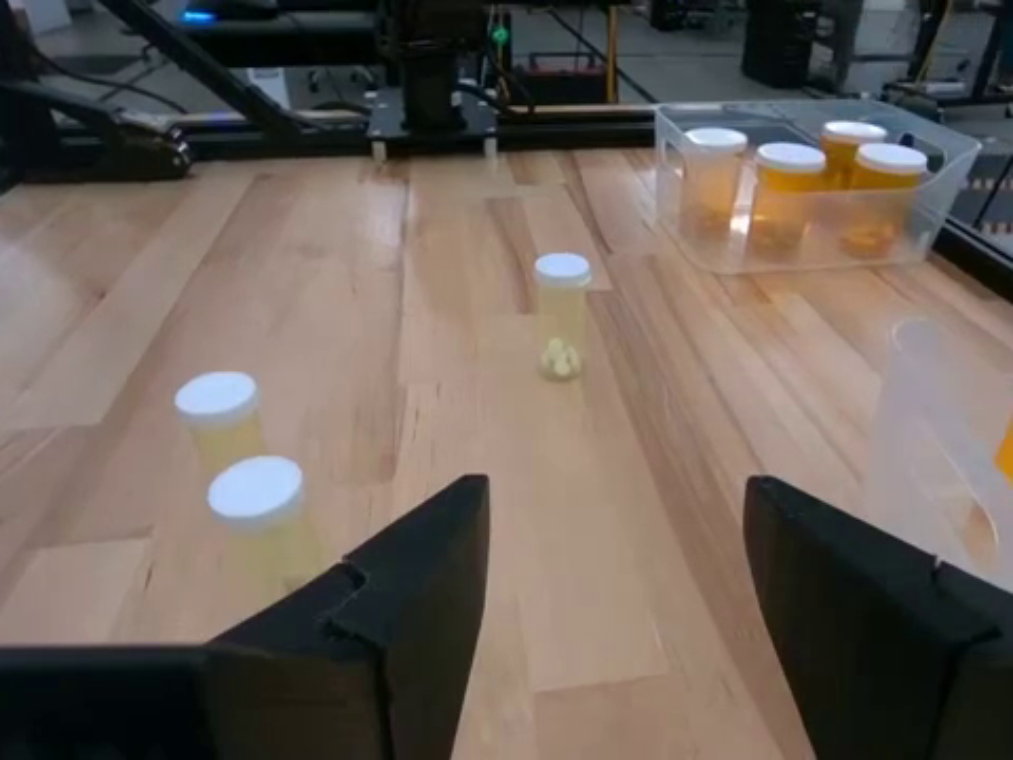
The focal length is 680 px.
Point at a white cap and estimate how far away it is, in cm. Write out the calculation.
Position in the image: (258, 486)
Edge pixels: (207, 492), (300, 492)
Size in pixels = 300 − 207 = 93 px
True size ≈ 2.7 cm
Distance from the camera = focal length × true size ÷ size in pixels = 680 × 2.7 ÷ 93 = 19.7 cm
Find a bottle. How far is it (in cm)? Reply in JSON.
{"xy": [562, 275], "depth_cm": 32.8}
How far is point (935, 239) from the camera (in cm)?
51.2
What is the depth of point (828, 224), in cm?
46.5
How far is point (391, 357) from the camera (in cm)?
37.6
